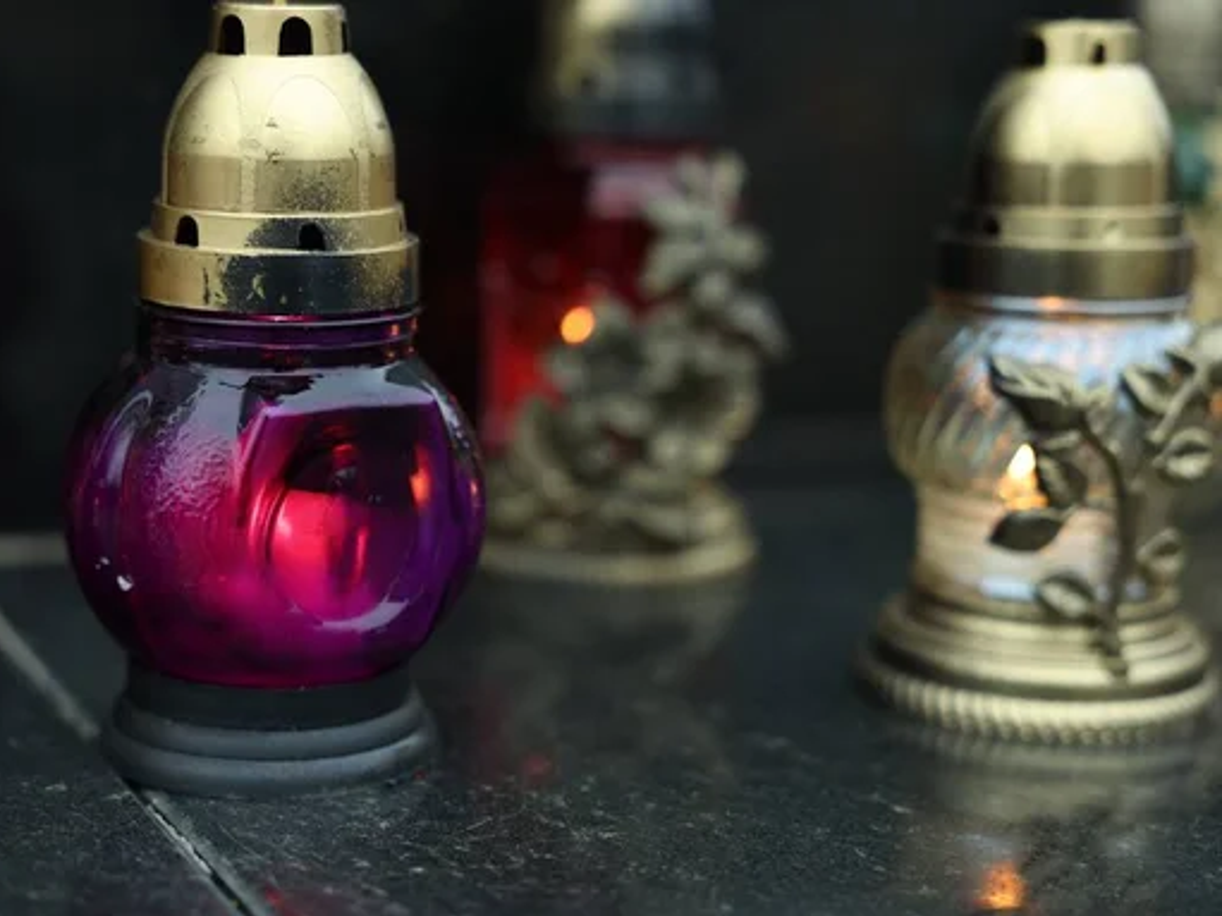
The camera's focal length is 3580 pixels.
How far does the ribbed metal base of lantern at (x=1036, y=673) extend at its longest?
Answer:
Roughly 9.4 centimetres
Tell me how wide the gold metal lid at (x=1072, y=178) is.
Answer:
Roughly 7.2 centimetres
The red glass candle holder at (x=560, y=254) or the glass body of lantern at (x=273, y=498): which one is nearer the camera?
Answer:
The glass body of lantern
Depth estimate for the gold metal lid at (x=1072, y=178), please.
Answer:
Roughly 92.1 centimetres
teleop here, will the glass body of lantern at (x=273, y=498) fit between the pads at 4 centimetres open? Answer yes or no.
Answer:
No
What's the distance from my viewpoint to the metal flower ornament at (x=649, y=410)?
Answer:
Roughly 109.3 centimetres
